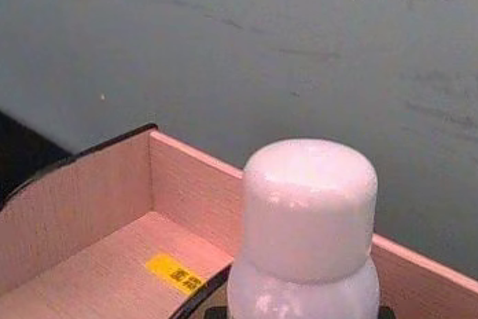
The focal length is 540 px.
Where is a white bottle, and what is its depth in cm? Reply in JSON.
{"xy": [302, 279], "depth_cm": 12.6}
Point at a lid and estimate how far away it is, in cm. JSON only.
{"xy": [309, 187], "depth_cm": 12.0}
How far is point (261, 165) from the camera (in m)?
0.13
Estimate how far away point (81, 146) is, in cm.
54.2
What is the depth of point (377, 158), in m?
0.32
